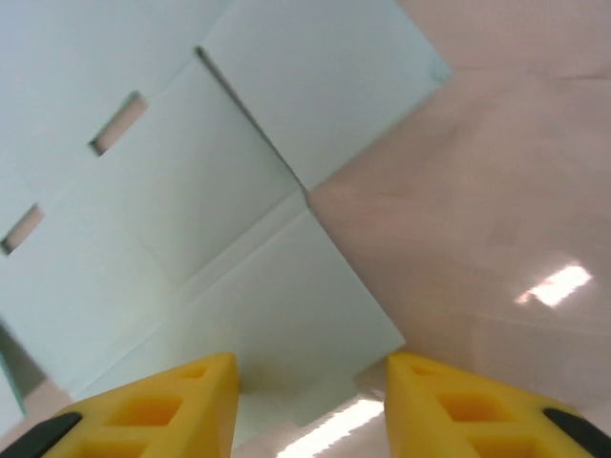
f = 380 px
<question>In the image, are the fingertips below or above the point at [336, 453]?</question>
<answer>above</answer>
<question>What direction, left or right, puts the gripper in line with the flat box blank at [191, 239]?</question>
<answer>left</answer>
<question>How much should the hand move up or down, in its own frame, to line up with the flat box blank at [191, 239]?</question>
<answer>2.7 centimetres up</answer>
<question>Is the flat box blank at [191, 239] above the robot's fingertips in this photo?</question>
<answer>yes</answer>
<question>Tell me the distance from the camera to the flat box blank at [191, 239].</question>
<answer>9.8 centimetres</answer>
